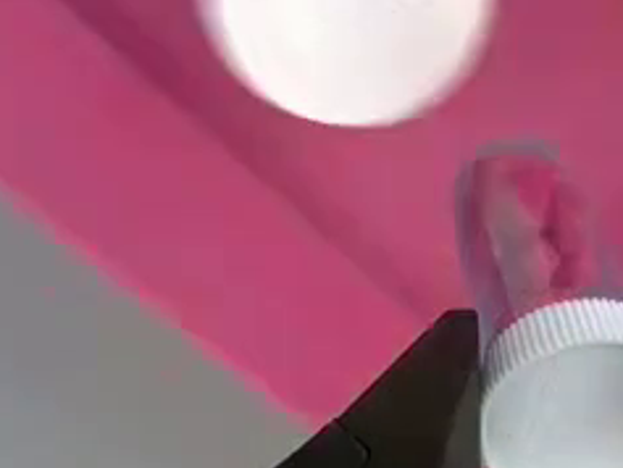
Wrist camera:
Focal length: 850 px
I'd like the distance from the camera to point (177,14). Point (177,14) has a depth from the camera of 20.7 centimeters.
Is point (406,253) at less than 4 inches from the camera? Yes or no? No.
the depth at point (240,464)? Point (240,464) lies at roughly 26.5 centimeters from the camera.
